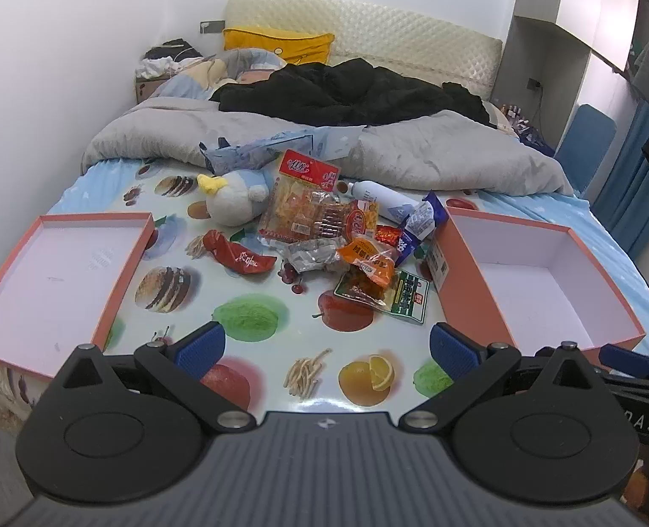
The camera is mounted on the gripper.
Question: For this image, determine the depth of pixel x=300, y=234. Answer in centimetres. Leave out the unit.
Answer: 53.8

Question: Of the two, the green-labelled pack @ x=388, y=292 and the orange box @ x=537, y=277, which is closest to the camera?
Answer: green-labelled pack

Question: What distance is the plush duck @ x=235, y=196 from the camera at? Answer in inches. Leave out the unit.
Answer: 20.1

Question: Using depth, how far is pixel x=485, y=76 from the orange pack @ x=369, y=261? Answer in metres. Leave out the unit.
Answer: 1.987

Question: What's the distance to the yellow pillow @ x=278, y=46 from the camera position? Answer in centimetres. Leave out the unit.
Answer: 148.2

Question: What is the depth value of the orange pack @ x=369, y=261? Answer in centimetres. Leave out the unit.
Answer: 48.9

